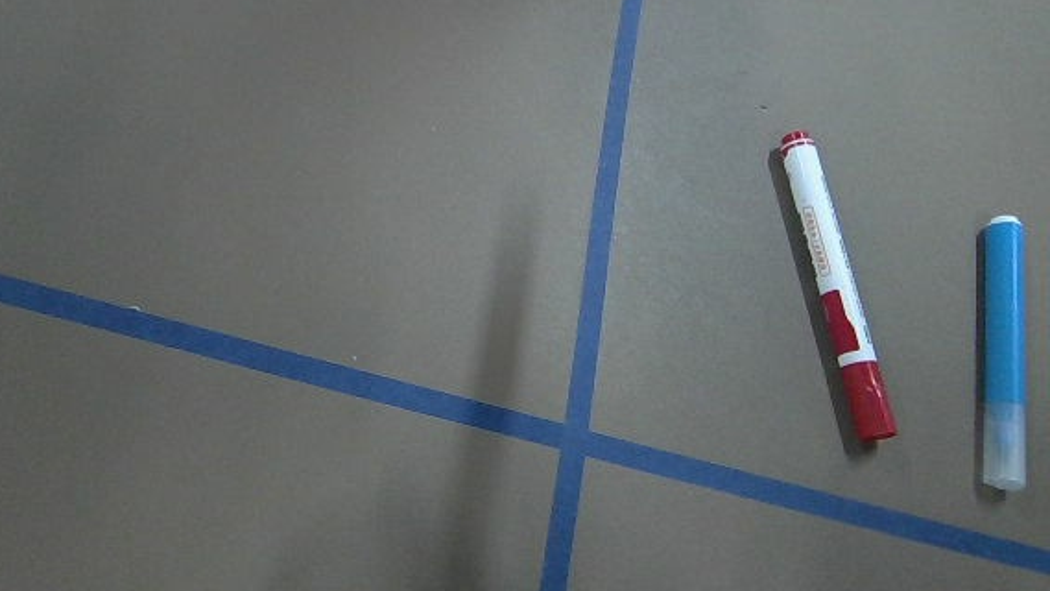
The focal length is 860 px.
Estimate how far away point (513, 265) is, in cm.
35.5
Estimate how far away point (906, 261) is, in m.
0.398
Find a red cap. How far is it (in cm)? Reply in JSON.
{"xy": [862, 379], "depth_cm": 35.8}
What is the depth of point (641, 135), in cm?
39.6
